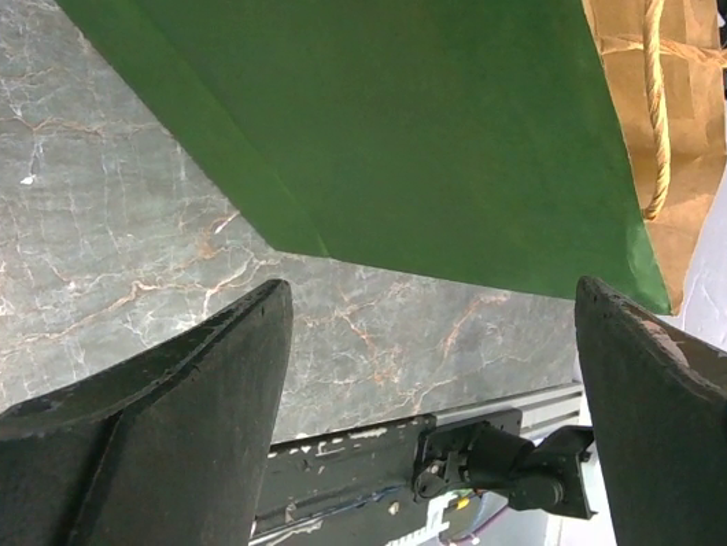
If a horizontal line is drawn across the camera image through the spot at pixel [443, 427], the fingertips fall above it.
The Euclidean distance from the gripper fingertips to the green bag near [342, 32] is 10.1 centimeters.
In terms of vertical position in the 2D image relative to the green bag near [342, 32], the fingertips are further down.
